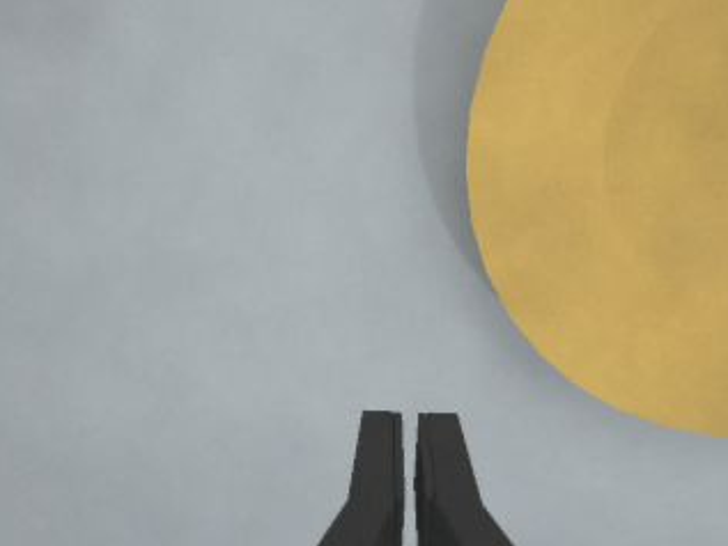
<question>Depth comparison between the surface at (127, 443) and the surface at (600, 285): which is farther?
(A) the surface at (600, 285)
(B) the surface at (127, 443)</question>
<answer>B</answer>
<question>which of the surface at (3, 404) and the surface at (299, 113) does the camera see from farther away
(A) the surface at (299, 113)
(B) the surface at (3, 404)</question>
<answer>B</answer>
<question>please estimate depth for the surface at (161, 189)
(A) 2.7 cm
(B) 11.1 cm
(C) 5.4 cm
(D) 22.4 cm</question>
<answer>D</answer>
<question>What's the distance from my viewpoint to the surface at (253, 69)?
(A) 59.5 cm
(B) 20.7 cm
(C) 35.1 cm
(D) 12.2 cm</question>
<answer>B</answer>
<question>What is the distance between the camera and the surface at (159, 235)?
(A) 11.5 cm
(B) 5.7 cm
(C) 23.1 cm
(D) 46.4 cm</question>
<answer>C</answer>
